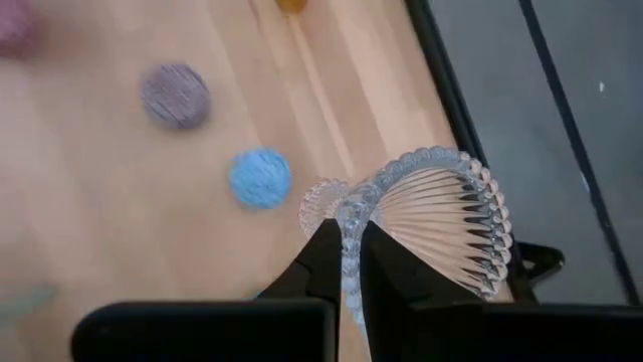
Operator: Depth estimate for the surface at (296, 54), please.
Robot: It's roughly 38.9 cm from the lens.
Operator: Find the depth of the surface at (190, 127).
Robot: I'd say 35.4 cm.
Operator: Does the surface at (567, 295) appear closer to the camera than the surface at (248, 296) in this picture? Yes or no?
Robot: No.
Operator: What is the Euclidean distance between the surface at (296, 54) and the surface at (363, 46)?
Robot: It comes to 8.7 cm.
Operator: The surface at (638, 221) farther than the surface at (363, 46) by?
Robot: The surface at (638, 221) sits 123.9 cm further back.
Operator: Please tell me the depth of the surface at (320, 29) as seen from the camera.
Robot: 39.8 cm.
